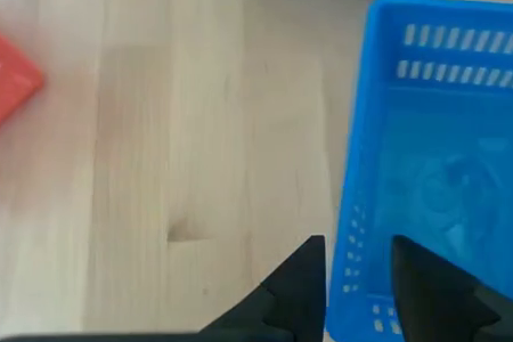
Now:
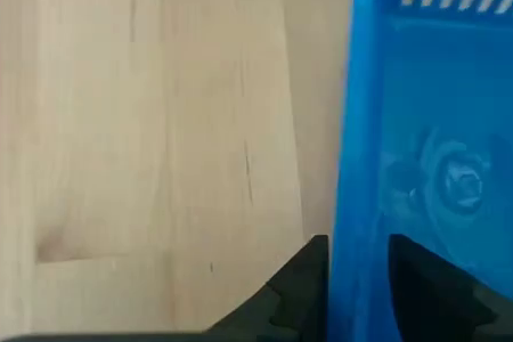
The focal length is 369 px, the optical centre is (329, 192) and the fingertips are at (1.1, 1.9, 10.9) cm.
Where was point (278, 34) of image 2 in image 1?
[318, 97]
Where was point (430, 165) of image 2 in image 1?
[413, 180]
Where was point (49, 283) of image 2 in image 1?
[176, 255]
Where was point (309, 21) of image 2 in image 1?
[339, 89]
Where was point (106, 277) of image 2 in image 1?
[210, 251]
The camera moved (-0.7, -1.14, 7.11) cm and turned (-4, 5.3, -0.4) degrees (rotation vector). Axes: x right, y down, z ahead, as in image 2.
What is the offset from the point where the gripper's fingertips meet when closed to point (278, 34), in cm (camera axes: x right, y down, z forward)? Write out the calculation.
Match in image 1: (318, 97)
Lens distortion: small
Corrected for the turn = (318, 97) rotated by (4, -5.3, 0.4) degrees = (284, 68)
Parallax in y = 68 - 34 = 34 px
Pixels from centre = 68 - 192 = -124 px
Depth = (focal length · move down - pixels from centre · move ahead) / parallax = (369 · (-1.14) - (-124) · 7.11) / 34 = (-420.66 - (-881.64)) / 34 = 460.98 / 34 = 13.6 cm
Right of the camera = (x - centre x) · depth / focal length = (278 - 329) · 13.6 / 369 = -1.9 cm
Down from the camera = (y - centre y) · depth / focal length = (34 - 192) · 13.6 / 369 = -5.8 cm
From the fingertips = (right, down, depth) - fingertips = (-1.9, -5.8, 13.6) - (1.1, 1.9, 10.9) = (-3.0, -7.7, 2.7) cm
Between the fingers? no
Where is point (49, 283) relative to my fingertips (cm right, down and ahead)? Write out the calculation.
Match in image 1: (176, 255)
Lens distortion: small
Corrected for the turn = (176, 255) rotated by (4, -5.3, 0.4) degrees = (136, 230)
Parallax in x = 136 - 49 = 87 px
Pixels from centre = 136 - 329 = -193 px
Depth = (focal length · move right - pixels from centre · move ahead) / parallax = (369 · (-0.7) - (-193) · 7.11) / 87 = (-258.3 - (-1372.23)) / 87 = 1113.93 / 87 = 12.8 cm
Right of the camera ≈ -9.9 cm
Down from the camera ≈ 3.2 cm
From the fingertips = (right, down, depth) - fingertips = (-9.9, 3.2, 12.8) - (1.1, 1.9, 10.9) = (-11.0, 1.3, 1.9) cm
Between the fingers? no
